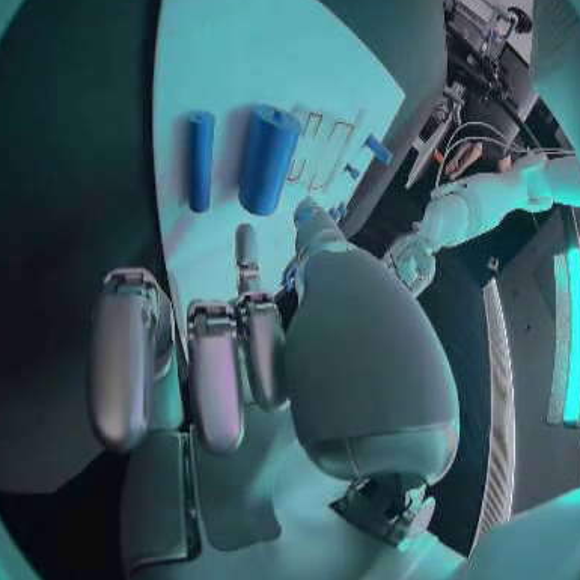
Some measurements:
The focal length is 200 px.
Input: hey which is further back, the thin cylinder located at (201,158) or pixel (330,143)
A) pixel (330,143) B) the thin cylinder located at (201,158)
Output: A
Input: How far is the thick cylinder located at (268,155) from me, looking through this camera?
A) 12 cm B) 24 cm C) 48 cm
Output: A
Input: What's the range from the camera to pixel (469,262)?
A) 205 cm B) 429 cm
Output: A
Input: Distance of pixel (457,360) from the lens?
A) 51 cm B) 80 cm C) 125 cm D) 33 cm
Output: C
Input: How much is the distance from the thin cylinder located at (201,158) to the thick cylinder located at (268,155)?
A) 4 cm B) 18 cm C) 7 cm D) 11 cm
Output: A
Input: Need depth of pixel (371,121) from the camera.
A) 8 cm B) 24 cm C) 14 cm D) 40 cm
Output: B
